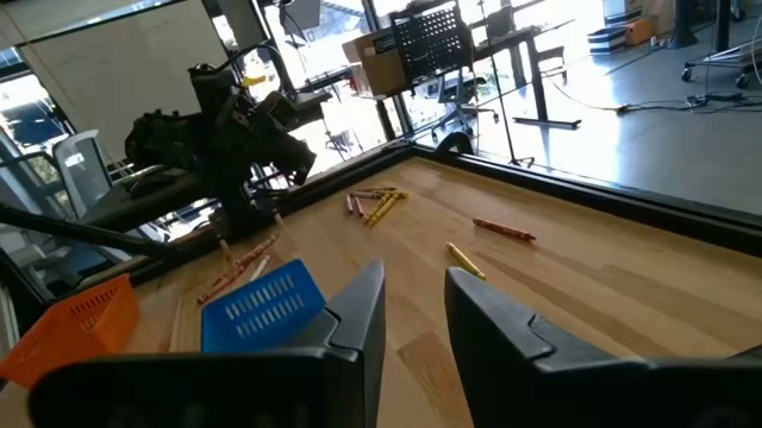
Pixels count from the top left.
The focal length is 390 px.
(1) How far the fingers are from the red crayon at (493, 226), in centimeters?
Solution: around 38 cm
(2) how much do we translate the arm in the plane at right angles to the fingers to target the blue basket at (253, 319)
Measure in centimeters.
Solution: left: 16 cm, down: 20 cm
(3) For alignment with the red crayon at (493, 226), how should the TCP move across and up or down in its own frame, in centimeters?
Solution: right: 12 cm, down: 12 cm
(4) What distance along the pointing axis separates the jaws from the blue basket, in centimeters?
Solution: around 26 cm
